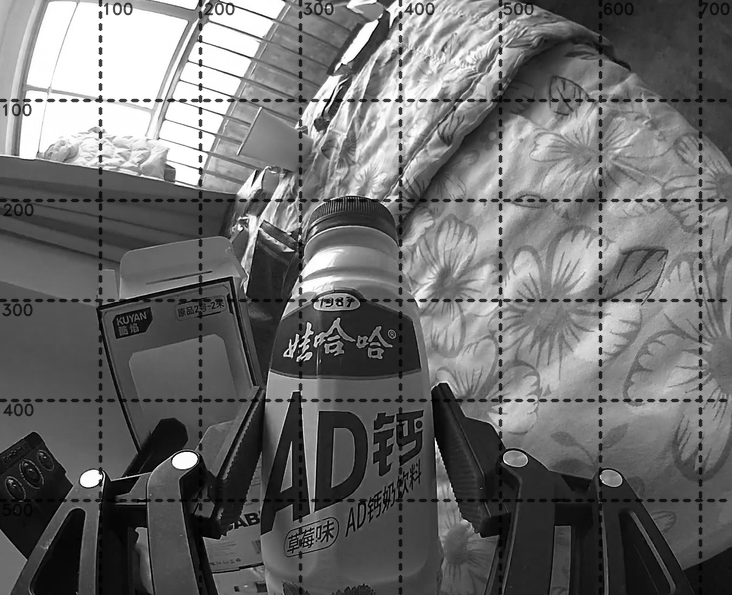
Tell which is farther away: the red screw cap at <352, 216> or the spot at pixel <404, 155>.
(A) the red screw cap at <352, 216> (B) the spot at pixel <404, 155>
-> B
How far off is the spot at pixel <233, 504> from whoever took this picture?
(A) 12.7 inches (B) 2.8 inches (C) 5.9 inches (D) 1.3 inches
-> B
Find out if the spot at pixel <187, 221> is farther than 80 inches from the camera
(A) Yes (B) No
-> B
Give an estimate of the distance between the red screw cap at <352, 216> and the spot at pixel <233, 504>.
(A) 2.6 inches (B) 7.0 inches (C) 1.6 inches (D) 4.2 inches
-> D
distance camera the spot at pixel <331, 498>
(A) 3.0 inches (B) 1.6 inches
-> A
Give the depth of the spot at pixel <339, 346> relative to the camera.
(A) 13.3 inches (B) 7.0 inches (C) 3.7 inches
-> C
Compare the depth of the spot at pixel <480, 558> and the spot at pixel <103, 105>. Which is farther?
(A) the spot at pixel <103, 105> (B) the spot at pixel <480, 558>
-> A
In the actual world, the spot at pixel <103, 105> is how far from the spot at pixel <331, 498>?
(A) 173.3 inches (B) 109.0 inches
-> B
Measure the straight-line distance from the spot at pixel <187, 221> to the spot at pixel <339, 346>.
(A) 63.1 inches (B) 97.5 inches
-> A
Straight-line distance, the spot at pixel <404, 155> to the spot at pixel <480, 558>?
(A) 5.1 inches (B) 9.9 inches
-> B
